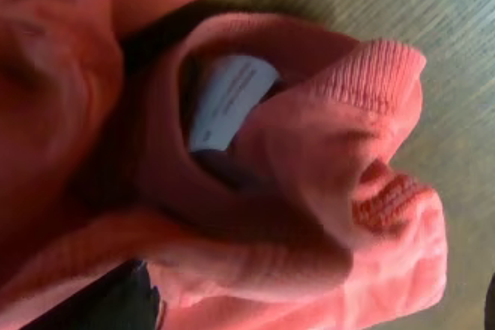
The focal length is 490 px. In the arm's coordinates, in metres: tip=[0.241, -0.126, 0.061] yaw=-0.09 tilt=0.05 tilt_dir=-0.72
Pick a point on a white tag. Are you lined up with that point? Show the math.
White tag: at (241, 79)
Going straight down, the gripper lands at: (314, 203)
Gap right in the image: about -0.019 m
Gap up in the image: about 0.021 m
Image right, in the arm's axes = (cos(yaw), sin(yaw)) = (cos(-0.09), sin(-0.09)) = (0.996, -0.090)
Image up, in the arm's axes = (-sin(yaw), cos(yaw)) = (0.090, 0.996)
Move = gap right * image right + gap up * image up = -0.019 * (0.996, -0.090) + 0.021 * (0.090, 0.996) = (-0.017, 0.023) m
New position = tip + move = (0.241, -0.126) + (-0.017, 0.023) = (0.224, -0.103) m
Length of the move = sqrt((-0.017)^2 + 0.023^2) = 0.029 m
Lined up (within 0.02 m)? 0.029 >= 0.02, so no
